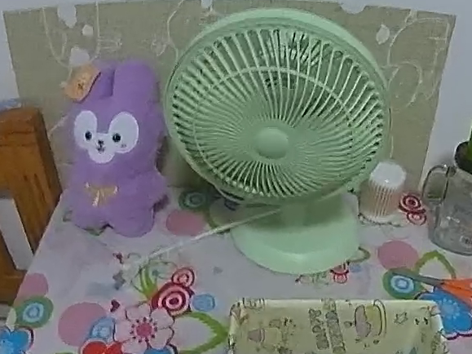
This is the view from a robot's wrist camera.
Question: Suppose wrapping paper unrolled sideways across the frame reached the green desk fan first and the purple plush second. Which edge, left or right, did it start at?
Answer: Right.

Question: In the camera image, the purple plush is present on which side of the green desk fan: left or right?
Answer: Left.

